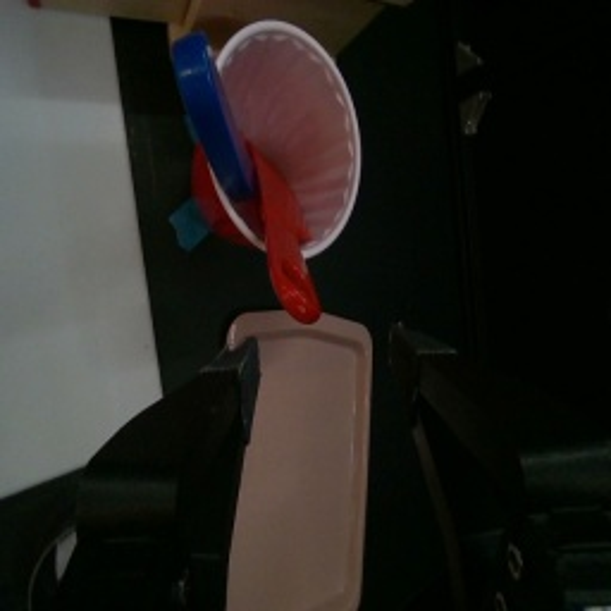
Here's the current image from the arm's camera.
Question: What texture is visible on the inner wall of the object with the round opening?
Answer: Ridges running along its depth

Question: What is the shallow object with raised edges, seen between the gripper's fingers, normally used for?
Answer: It is normally used for holding or carrying items.

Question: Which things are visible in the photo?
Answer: The photo shows a pinkish-white container, red and blue objects in it, a pale pink tray, dark gripper fingers and a white surface on the left.

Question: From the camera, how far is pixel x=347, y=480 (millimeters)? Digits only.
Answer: 368

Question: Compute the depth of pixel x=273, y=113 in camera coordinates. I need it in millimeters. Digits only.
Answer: 254

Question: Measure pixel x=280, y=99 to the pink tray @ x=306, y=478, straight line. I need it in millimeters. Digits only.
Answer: 243

